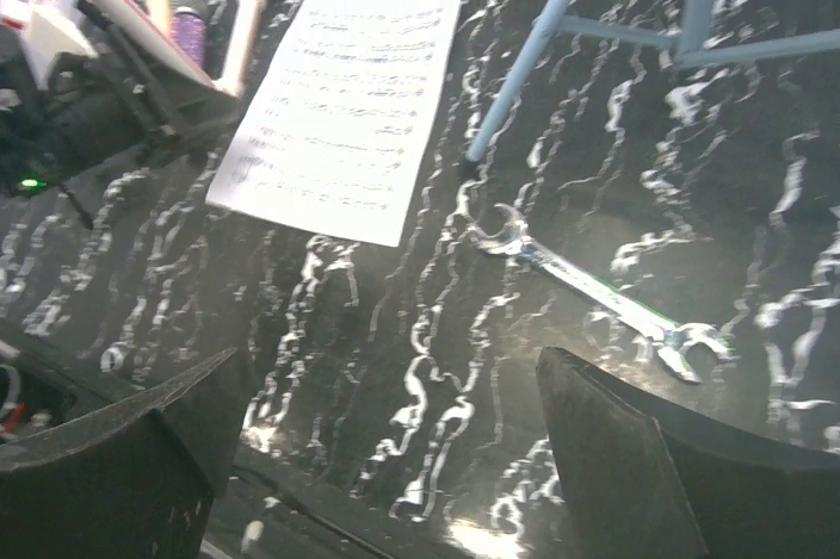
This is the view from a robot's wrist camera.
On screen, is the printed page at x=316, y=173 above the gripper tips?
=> yes
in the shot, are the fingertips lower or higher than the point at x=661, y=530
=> higher
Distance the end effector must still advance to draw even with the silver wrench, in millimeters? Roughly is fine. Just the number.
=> 139
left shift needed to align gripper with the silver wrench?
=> no
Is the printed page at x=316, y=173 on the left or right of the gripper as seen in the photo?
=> left
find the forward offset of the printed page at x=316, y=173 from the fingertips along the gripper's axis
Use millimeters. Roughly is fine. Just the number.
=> 371
